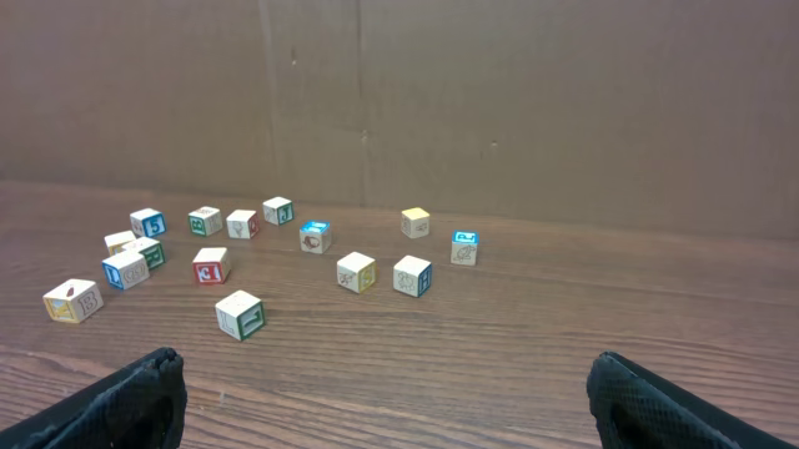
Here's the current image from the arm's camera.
<question>How far must you still advance to be level with the hammer-print cube at column 212, row 261? I need it in centimetres.</question>
<answer>31.1</answer>
<question>The hammer-print cube at column 212, row 261 sideways from the fingers: how far? I need it in centimetres. Positive means right.</question>
<answer>-20.3</answer>
<question>How far does the hand need to go straight ahead to be even with the pale hammer-printed wooden cube at column 73, row 299? I need it in centimetres.</question>
<answer>24.2</answer>
<question>Do we move right or left to line up with the pale hammer-printed wooden cube at column 73, row 299?</question>
<answer>left</answer>
